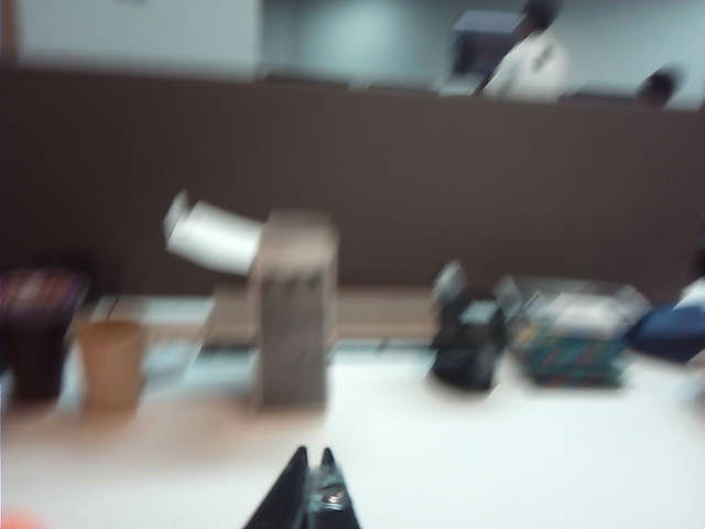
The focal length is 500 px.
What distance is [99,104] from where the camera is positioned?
2.181 feet

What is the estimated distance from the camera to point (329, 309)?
514 mm

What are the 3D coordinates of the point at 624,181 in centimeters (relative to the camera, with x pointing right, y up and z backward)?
(40.9, 13.2, -78.6)

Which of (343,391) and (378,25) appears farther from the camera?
(378,25)

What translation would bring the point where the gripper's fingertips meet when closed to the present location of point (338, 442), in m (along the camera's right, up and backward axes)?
(-0.014, -0.140, -0.411)

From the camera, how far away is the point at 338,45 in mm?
3518

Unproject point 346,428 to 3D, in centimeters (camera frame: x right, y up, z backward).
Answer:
(-1.6, -17.1, -52.9)

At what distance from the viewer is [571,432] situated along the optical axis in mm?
541

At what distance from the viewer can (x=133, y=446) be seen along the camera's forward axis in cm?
48.4

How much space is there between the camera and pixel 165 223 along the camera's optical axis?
2.364ft

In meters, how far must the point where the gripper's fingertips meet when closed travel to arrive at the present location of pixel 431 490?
0.39

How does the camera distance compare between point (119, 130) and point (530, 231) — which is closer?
point (119, 130)

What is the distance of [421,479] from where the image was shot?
0.46 meters

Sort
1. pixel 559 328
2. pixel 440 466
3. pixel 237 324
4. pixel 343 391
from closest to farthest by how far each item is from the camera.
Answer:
pixel 440 466, pixel 343 391, pixel 559 328, pixel 237 324

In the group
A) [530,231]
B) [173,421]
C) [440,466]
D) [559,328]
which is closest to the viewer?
[440,466]

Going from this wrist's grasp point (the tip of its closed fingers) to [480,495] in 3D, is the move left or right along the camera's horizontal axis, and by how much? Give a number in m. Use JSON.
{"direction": "right", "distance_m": 0.114}

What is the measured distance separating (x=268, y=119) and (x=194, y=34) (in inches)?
26.72

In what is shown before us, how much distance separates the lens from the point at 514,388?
0.62 metres

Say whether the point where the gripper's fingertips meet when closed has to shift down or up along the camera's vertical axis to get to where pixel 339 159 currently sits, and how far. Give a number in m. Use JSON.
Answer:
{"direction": "up", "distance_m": 0.192}

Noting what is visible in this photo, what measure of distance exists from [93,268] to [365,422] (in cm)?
46.6

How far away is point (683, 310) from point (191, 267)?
0.72 meters

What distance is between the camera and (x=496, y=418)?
1.839ft

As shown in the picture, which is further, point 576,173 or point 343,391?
point 576,173

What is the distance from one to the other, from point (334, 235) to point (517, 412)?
0.36 metres

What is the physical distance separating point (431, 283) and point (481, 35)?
2.36 m

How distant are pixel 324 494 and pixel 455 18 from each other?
12.881 feet

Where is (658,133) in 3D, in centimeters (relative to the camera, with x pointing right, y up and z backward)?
(45.2, 20.2, -76.7)
